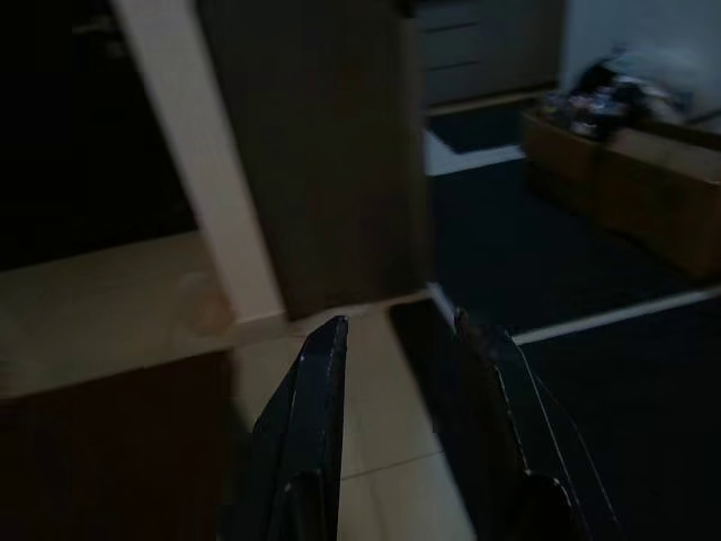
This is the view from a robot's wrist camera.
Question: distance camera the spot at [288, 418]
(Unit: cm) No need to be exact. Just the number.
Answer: 8

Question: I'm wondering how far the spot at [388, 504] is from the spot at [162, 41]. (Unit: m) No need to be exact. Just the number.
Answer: 1.00

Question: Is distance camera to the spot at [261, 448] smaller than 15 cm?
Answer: Yes.

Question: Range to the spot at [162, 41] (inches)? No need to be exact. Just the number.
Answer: 36

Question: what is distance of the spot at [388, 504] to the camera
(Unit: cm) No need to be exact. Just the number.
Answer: 87

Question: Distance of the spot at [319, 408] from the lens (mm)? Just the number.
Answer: 76

